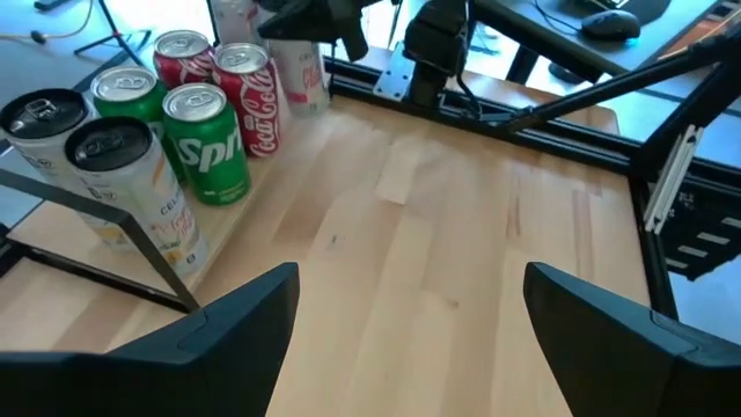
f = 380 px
Prompt: so is the black-topped can at (42, 116) left of the tool tip or what
Response: yes

Prompt: How far are you from the green can at (127, 88)? Measure from the fingertips. Roughly is fine. Reply in plain English.
Response: Straight-line range from the fingertips to the green can at (127, 88): 34 cm.

Prompt: Lateral offset direction of the red can at (246, 79) relative to the TCP: left or right? Answer in a sentence.
Response: Aligning the TCP with the red can at (246, 79) requires a shift to the left.

Prompt: Gripper-frame vertical error to the red can at (246, 79)? Roughly is fine. Answer in a sentence.
Response: The TCP, moving up or down in the tool frame to center on the red can at (246, 79), needs to go 5 cm up.

Prompt: vertical gripper-frame offset to the black-topped can at (42, 116)? Roughly is fine. Answer in a sentence.
Response: Aligning the fingers with the black-topped can at (42, 116), as seen in the wrist camera, takes a vertical move of 3 cm up.

Prompt: How far must you still advance to be level with the red can at (246, 79)? Roughly is fine. Answer in a sentence.
Response: The gripper's remaining advance to be level with the red can at (246, 79) is 31 cm.

